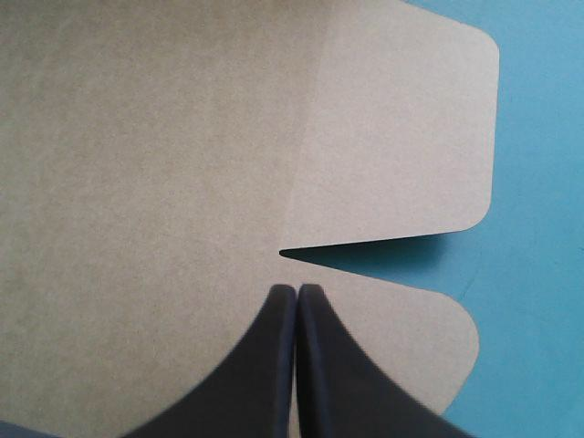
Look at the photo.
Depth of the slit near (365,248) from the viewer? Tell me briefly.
Around 24.2 centimeters.
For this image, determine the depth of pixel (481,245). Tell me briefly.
Approximately 24.8 centimeters.
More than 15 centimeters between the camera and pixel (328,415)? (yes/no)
no
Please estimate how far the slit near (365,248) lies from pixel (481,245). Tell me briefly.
Best guess: 6.4 centimeters.
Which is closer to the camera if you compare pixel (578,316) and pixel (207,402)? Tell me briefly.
Pixel (207,402).
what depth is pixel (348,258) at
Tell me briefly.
It's roughly 23.9 centimeters from the lens.
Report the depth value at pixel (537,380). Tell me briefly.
Roughly 21.8 centimeters from the viewpoint.
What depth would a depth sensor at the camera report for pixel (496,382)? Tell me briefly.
21.7 centimeters from the camera.
